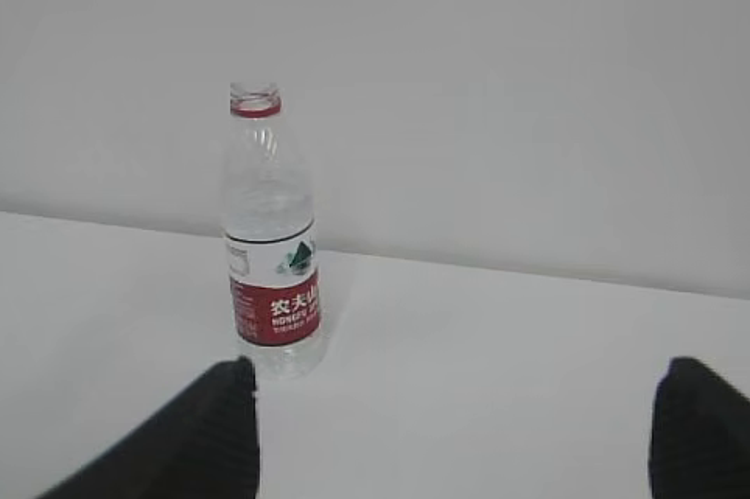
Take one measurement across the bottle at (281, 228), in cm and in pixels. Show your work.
True span ≈ 5.8 cm
Edges: (225, 232), (313, 226)
Span in the image = √((313 − 225)² + (232 − 226)²) = 88 px
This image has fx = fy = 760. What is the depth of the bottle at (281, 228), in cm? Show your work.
Depth = focal length × true span ÷ span in the image = 760 × 5.8 ÷ 88 = 50.1 cm
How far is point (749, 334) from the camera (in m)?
0.635
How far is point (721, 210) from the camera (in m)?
0.650
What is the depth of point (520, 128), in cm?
64.3
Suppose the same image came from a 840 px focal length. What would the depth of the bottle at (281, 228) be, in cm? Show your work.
Depth = focal length × true span ÷ span in the image = 840 × 5.8 ÷ 88 = 55.4 cm
